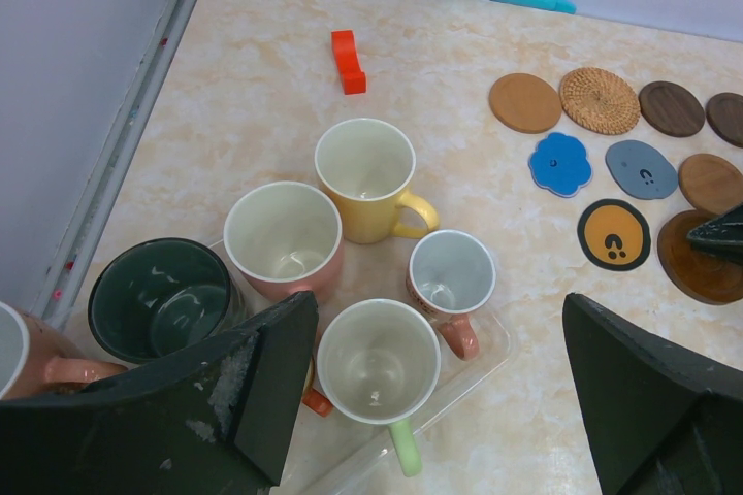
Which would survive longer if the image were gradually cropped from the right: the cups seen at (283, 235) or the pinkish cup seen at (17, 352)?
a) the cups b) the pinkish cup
b) the pinkish cup
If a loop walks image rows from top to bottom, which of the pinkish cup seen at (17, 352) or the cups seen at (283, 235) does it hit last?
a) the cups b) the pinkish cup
b) the pinkish cup
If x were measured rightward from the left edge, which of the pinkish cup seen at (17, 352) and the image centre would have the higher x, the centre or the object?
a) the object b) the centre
b) the centre
